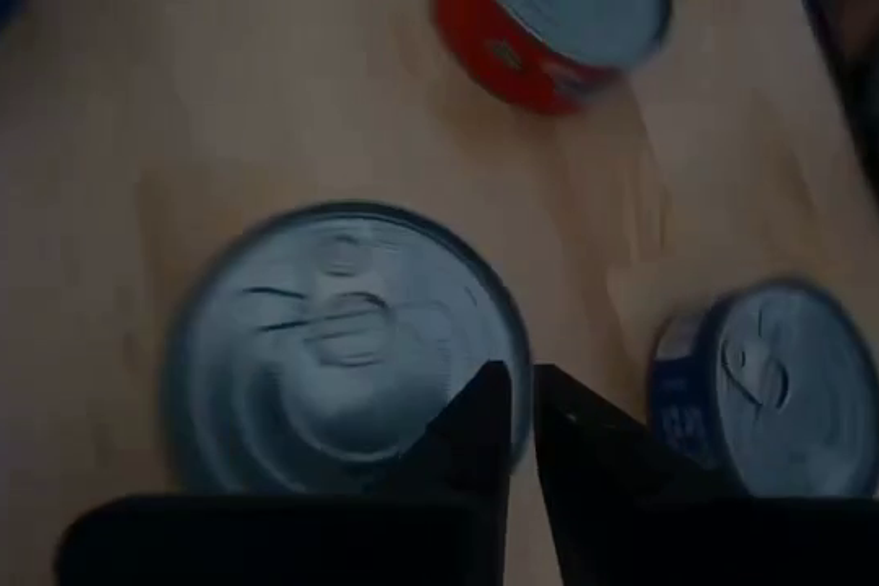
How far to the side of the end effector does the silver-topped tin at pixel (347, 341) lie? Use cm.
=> 4.1 cm to the left
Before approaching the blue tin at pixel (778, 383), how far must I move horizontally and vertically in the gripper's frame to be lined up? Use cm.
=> 9.6 cm to the right; 3.7 cm down
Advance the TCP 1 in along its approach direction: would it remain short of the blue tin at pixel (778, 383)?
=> Yes
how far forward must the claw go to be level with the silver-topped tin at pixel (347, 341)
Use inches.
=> 0.6 in
